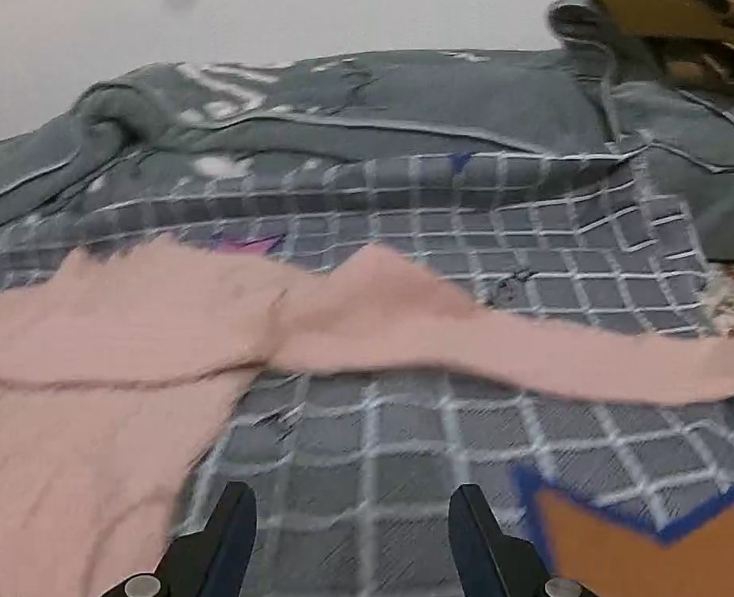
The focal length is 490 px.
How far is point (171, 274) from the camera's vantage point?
42.4 cm

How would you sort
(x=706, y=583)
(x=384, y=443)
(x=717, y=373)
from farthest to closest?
(x=717, y=373), (x=384, y=443), (x=706, y=583)

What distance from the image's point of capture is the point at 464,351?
0.940 feet

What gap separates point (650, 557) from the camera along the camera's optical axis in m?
0.151

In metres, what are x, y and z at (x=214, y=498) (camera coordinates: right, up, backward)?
(-0.072, -0.092, -0.206)

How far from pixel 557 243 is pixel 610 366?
0.220 metres

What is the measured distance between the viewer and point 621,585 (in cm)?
14.4

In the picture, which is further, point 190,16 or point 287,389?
point 190,16

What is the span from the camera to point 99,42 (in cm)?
79.7

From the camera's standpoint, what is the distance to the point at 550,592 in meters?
0.064

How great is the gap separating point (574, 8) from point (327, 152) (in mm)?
351

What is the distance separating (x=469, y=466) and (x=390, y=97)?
0.451 metres

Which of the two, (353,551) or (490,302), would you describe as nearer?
(353,551)

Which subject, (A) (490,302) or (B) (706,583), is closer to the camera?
(B) (706,583)

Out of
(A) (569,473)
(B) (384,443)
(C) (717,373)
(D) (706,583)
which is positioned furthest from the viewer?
(C) (717,373)

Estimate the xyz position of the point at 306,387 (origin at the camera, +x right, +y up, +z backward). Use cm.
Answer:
(-3.5, -5.1, -27.9)

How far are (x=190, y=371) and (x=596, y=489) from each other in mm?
244

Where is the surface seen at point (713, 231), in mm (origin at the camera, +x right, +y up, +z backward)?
(370, 87, -427)

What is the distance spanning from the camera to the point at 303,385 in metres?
0.280

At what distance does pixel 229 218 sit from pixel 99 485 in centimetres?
35.6

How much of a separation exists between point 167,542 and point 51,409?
5.93 inches

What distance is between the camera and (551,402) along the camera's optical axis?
0.824ft

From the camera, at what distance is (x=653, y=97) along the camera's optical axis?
440mm
